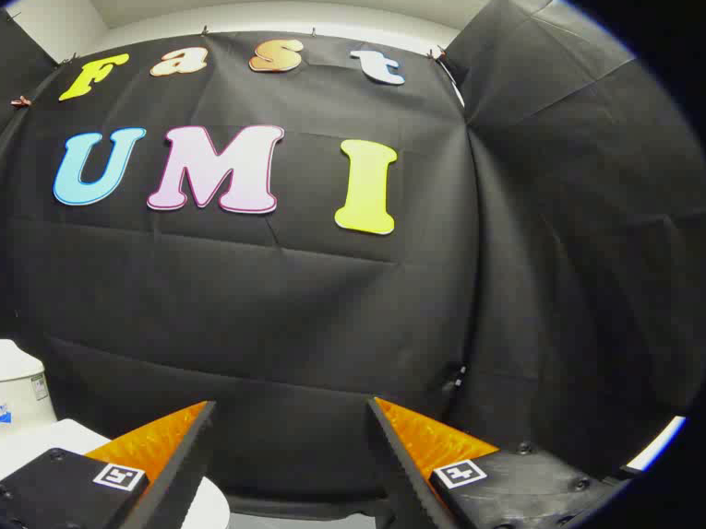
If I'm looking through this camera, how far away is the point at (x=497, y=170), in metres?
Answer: approximately 0.780 metres
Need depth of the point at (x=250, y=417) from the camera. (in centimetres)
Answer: approximately 62.3 centimetres
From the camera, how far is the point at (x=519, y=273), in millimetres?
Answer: approximately 670 millimetres
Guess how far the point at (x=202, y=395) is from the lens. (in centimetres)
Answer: approximately 60.9 centimetres
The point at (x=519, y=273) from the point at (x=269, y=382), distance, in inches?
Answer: approximately 26.7 inches
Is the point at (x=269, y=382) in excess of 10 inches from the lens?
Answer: yes
